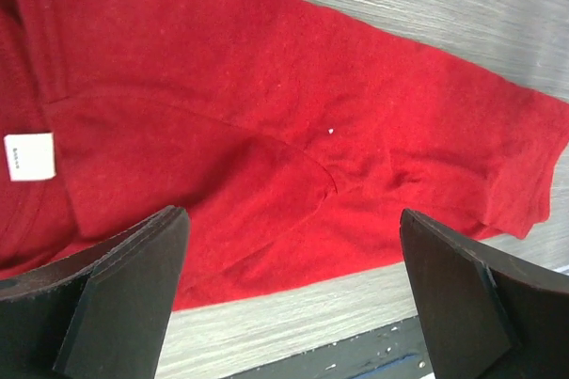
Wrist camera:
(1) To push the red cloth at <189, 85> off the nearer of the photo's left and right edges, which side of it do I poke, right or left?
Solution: right
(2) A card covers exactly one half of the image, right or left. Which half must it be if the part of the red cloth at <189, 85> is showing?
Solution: right
